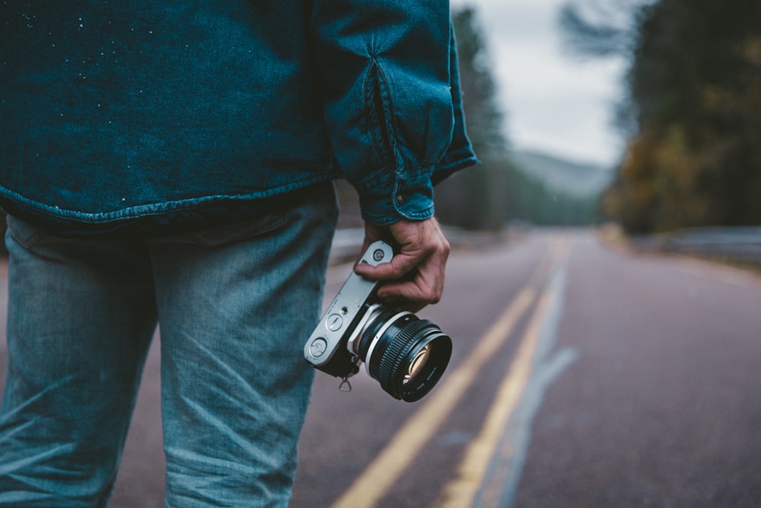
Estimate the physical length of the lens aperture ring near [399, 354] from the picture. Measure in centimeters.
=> I'd guess 6.6 centimeters.
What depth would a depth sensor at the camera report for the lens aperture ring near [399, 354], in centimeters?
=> Around 90.3 centimeters.
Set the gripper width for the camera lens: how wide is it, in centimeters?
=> The camera lens: about 6.9 centimeters.
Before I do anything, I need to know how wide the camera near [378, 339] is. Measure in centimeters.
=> 12.8 centimeters or so.
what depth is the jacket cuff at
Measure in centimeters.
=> It's about 89.3 centimeters away.
